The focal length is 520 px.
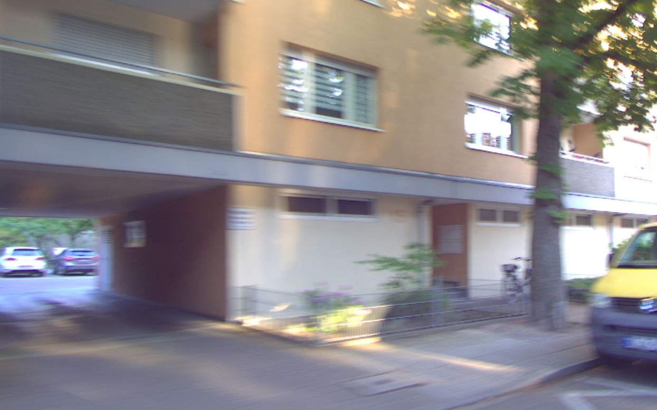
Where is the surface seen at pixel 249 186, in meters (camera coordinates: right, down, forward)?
(-1.45, -0.33, 10.11)

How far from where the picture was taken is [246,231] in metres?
9.99

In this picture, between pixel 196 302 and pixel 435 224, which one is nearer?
pixel 196 302

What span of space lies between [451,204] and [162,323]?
788 centimetres

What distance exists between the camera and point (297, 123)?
1063 cm

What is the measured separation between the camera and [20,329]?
9.52 metres

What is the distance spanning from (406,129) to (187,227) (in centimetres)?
537

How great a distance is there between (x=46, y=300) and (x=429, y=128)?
11110mm

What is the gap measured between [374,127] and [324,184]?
230 cm

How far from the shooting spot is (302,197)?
1085 centimetres

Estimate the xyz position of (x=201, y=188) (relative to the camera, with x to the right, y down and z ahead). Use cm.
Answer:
(-257, -31, 1119)

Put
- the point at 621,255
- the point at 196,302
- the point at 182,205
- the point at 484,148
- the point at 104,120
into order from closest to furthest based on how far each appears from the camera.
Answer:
the point at 621,255 → the point at 104,120 → the point at 196,302 → the point at 182,205 → the point at 484,148

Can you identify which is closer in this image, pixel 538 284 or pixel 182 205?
pixel 538 284

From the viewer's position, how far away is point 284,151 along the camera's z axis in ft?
34.3

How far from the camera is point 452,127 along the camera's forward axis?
13089 mm

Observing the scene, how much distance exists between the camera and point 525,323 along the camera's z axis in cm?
885

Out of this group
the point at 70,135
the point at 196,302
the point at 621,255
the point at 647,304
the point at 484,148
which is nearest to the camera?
the point at 647,304

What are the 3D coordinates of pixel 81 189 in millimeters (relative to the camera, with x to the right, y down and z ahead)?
(-5013, -286, 11403)

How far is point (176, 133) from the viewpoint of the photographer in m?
8.95

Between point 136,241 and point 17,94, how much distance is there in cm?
815

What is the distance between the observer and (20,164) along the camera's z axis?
324 inches

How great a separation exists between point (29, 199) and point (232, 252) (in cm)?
647

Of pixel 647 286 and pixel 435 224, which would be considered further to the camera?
pixel 435 224
